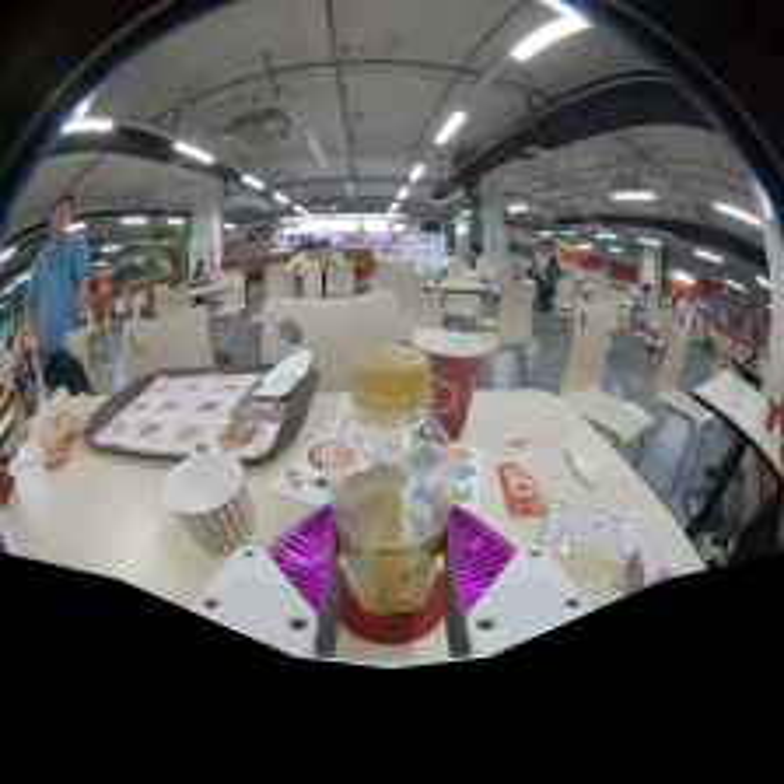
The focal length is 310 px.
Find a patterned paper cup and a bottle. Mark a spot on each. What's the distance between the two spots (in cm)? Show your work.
Patterned paper cup: at (211, 495), depth ≈ 20.4 cm
Bottle: at (390, 467), depth ≈ 9.7 cm
Difference in the image plane ≈ 15.8 cm
Depth difference = 20.4 - 9.7 = 10.7 cm
Straight-line distance = √(difference in the image plane² + depth difference²) = √(15.8² + 10.7²) = 19.1 cm
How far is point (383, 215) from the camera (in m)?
7.18
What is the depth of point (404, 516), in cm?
10.2
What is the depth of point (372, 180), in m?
6.07
